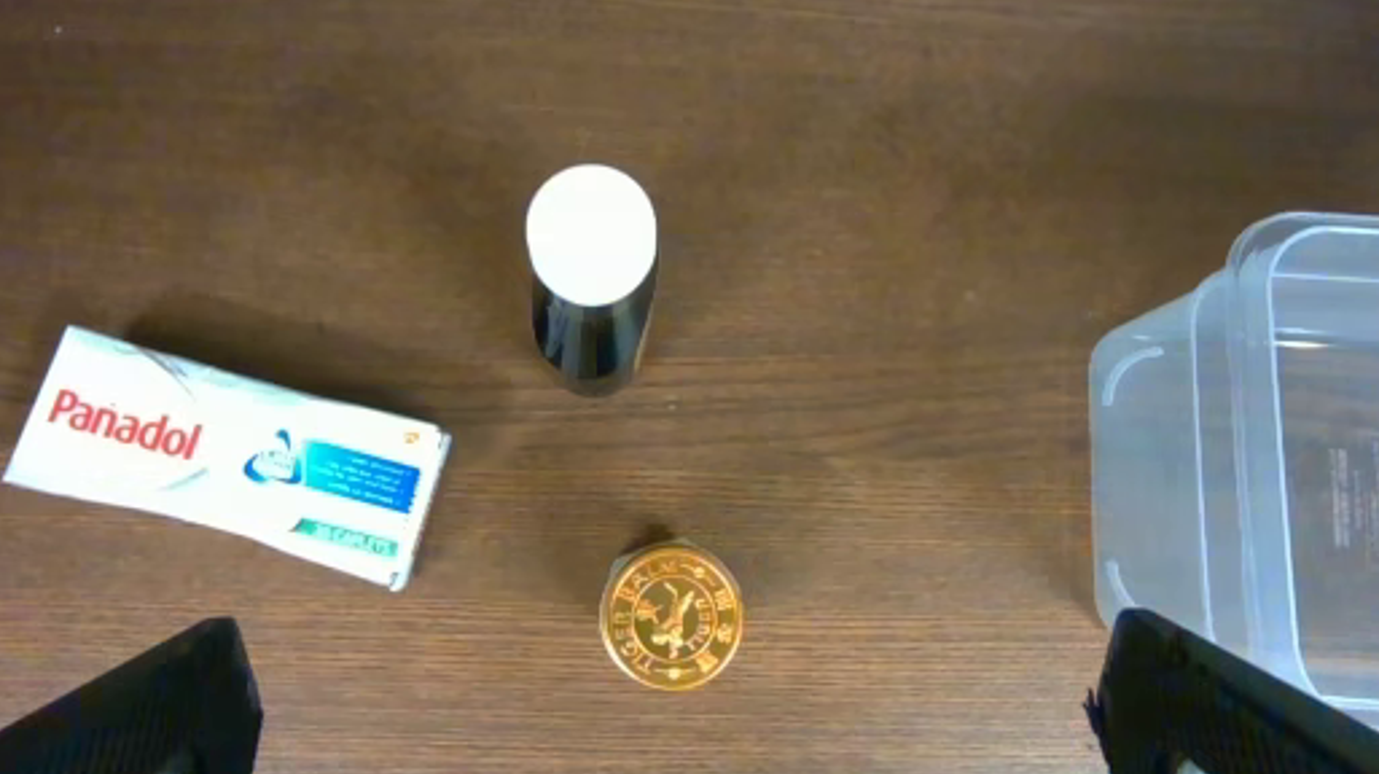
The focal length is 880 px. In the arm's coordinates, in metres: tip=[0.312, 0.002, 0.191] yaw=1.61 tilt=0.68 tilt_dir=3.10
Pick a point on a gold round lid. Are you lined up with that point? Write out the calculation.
Gold round lid: at (673, 597)
Where the gripper would land if lowered vertically: (648, 592)
Gap right in the image ≈ 0.007 m
Gap up in the image ≈ -0.001 m
Image right, in the arm's axes = (cos(yaw), sin(yaw)) = (cos(1.61), sin(1.61)) = (-0.039, 0.999)
Image up, in the arm's axes = (-sin(yaw), cos(yaw)) = (-0.999, -0.039)
Move = gap right × image right + gap up × image up = 0.007 × (-0.039, 0.999) + (-0.001) × (-0.999, -0.039) = (0.001, 0.007) m
New position = tip + move = (0.312, 0.002) + (0.001, 0.007) = (0.313, 0.009) m
Distance to move = √(0.001² + 0.007²) = 0.007 m
Lined up (within 0.02 m)? 0.007 < 0.02, so yes
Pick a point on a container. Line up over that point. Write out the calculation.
Container: at (1318, 393)
Where the gripper would land if lowered vertically: (648, 592)
Gap right in the image ≈ 0.250 m
Gap up in the image ≈ 0.069 m
Image right, in the arm's axes = (cos(yaw), sin(yaw)) = (cos(1.61), sin(1.61)) = (-0.039, 0.999)
Image up, in the arm's axes = (-sin(yaw), cos(yaw)) = (-0.999, -0.039)
Move = gap right × image right + gap up × image up = 0.250 × (-0.039, 0.999) + 0.069 × (-0.999, -0.039) = (-0.079, 0.247) m
New position = tip + move = (0.312, 0.002) + (-0.079, 0.247) = (0.233, 0.249) m
Distance to move = √((-0.079)² + 0.247²) = 0.259 m
Already lined up (within 0.02 m)? 0.259 ≥ 0.02, so no
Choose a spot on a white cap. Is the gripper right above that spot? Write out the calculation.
White cap: at (590, 213)
Where the gripper would land if lowered vertically: (648, 592)
Gap right in the image ≈ -0.017 m
Gap up in the image ≈ 0.088 m
Image right, in the arm's axes = (cos(yaw), sin(yaw)) = (cos(1.61), sin(1.61)) = (-0.039, 0.999)
Image up, in the arm's axes = (-sin(yaw), cos(yaw)) = (-0.999, -0.039)
Move = gap right × image right + gap up × image up = -0.017 × (-0.039, 0.999) + 0.088 × (-0.999, -0.039) = (-0.087, -0.020) m
New position = tip + move = (0.312, 0.002) + (-0.087, -0.020) = (0.225, -0.018) m
Distance to move = √((-0.087)² + (-0.020)²) = 0.089 m
Lined up (within 0.02 m)? 0.089 ≥ 0.02, so no
